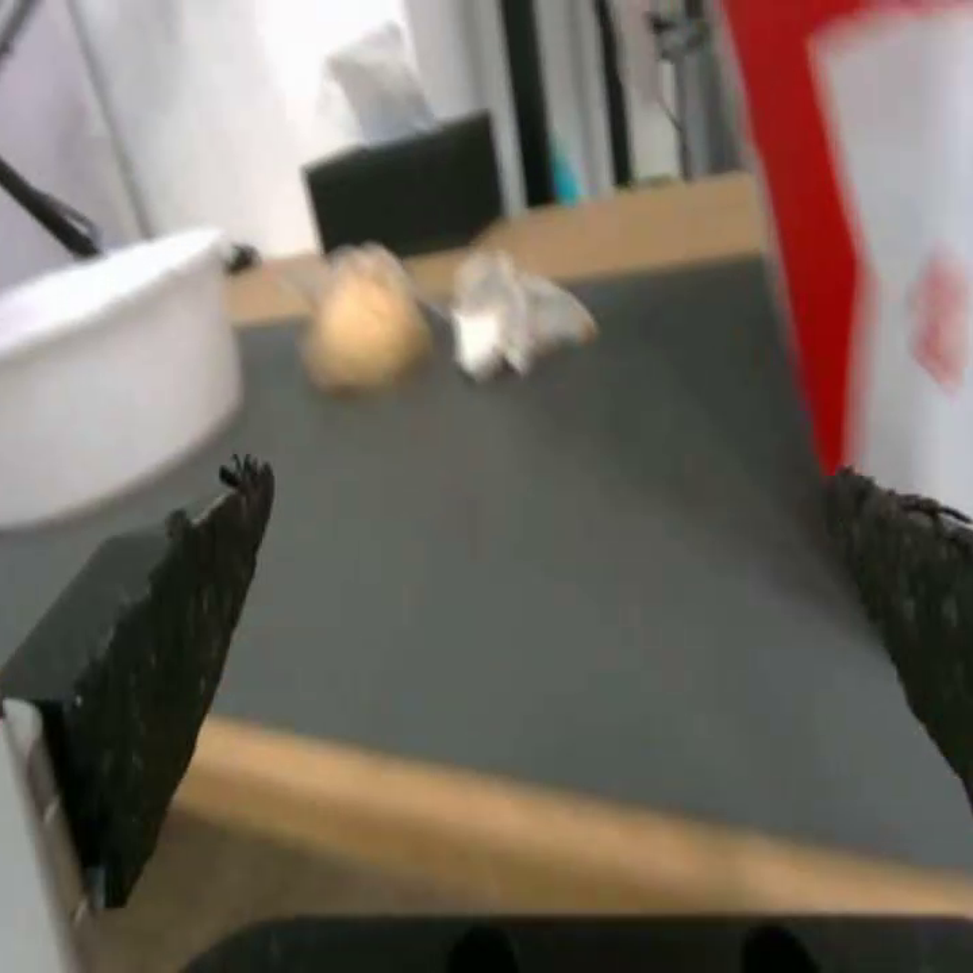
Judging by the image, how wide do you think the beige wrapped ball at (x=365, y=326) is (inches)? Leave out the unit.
3.2
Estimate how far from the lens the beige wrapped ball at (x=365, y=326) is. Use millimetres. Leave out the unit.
447
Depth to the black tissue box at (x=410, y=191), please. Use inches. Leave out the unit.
28.9
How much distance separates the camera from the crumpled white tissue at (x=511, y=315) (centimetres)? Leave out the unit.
42.2
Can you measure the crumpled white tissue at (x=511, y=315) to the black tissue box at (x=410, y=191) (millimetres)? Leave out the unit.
370
